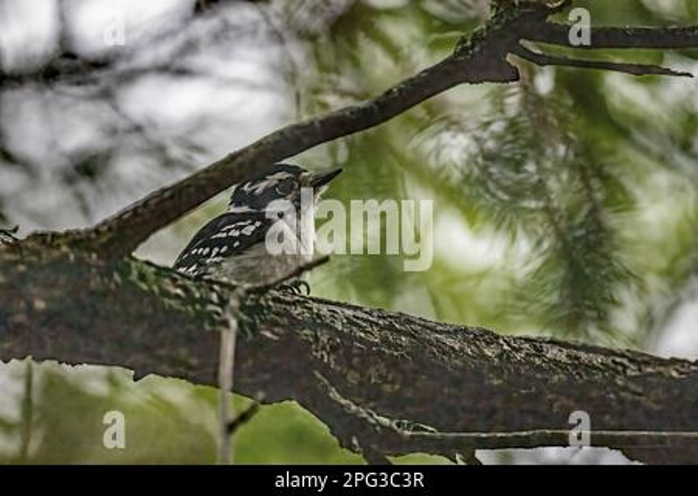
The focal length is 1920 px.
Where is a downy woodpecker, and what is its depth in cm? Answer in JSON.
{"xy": [259, 228], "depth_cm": 144.9}
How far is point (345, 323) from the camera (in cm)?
119.2
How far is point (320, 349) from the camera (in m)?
1.169
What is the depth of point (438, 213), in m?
1.252
